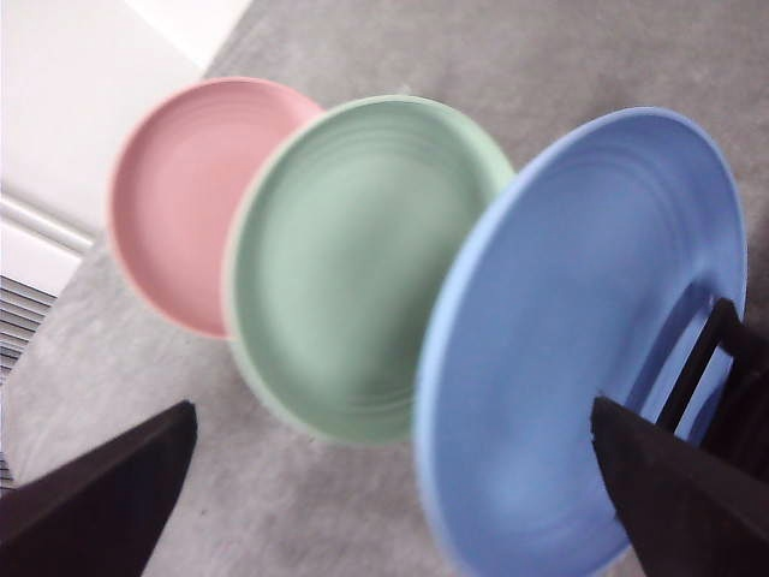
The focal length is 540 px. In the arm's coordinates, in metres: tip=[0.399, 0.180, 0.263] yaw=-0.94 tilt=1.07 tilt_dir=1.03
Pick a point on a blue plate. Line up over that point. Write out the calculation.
Blue plate: at (589, 338)
Where the gripper would land: (615, 530)
Offset right in the image ~ 0.017 m (measured parallel to the ground, though from here the point appears left of the landing spot)
Offset up in the image ~ 0.069 m
Image right, in the arm's axes = (cos(yaw), sin(yaw)) = (cos(-0.94), sin(-0.94)) = (0.590, -0.808)
Image up, in the arm's axes = (-sin(yaw), cos(yaw)) = (0.808, 0.590)
Move = offset right * image right + offset up * image up = 0.017 * (0.590, -0.808) + 0.069 * (0.808, 0.590) = (0.066, 0.027) m
Goal = tip + move = (0.399, 0.180) + (0.066, 0.027) = (0.465, 0.207) m
Length of the move = sqrt(0.066**2 + 0.027**2) = 0.071 m
Lined up before moving (within 0.02 m)? 0.071 >= 0.02, so no
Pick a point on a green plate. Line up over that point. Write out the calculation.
Green plate: at (361, 263)
Where the gripper would land: (615, 530)
Offset right in the image ~ -0.097 m
Offset up in the image ~ 0.142 m
Image right, in the arm's axes = (cos(yaw), sin(yaw)) = (cos(-0.94), sin(-0.94)) = (0.590, -0.808)
Image up, in the arm's axes = (-sin(yaw), cos(yaw)) = (0.808, 0.590)
Move = offset right * image right + offset up * image up = -0.097 * (0.590, -0.808) + 0.142 * (0.808, 0.590) = (0.058, 0.162) m
Goal = tip + move = (0.399, 0.180) + (0.058, 0.162) = (0.457, 0.342) m
Length of the move = sqrt(0.058**2 + 0.162**2) = 0.172 m
Lined up before moving (within 0.02 m)? 0.172 >= 0.02, so no
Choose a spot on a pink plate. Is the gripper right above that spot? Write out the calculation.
Pink plate: at (192, 197)
Where the gripper would land: (615, 530)
Offset right in the image ~ -0.242 m
Offset up in the image ~ 0.242 m
Image right, in the arm's axes = (cos(yaw), sin(yaw)) = (cos(-0.94), sin(-0.94)) = (0.590, -0.808)
Image up, in the arm's axes = (-sin(yaw), cos(yaw)) = (0.808, 0.590)
Move = offset right * image right + offset up * image up = -0.242 * (0.590, -0.808) + 0.242 * (0.808, 0.590) = (0.053, 0.338) m
Goal = tip + move = (0.399, 0.180) + (0.053, 0.338) = (0.452, 0.518) m
Length of the move = sqrt(0.053**2 + 0.338**2) = 0.342 m
Lined up (within 0.02 m)? 0.342 >= 0.02, so no
